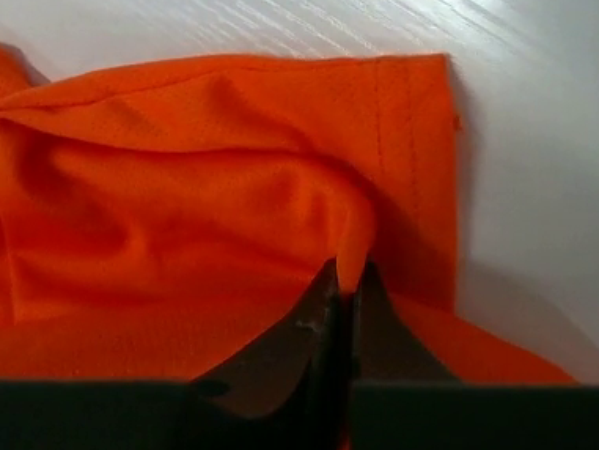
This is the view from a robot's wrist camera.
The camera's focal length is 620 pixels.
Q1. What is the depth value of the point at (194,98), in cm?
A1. The point at (194,98) sits about 14.9 centimeters away.

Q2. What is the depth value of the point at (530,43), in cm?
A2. The point at (530,43) sits about 12.5 centimeters away.

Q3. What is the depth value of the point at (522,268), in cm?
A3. The point at (522,268) sits about 14.3 centimeters away.

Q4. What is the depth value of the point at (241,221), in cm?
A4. The point at (241,221) sits about 15.3 centimeters away.

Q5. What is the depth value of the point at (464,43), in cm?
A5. The point at (464,43) sits about 13.1 centimeters away.

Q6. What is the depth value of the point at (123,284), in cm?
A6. The point at (123,284) sits about 16.8 centimeters away.

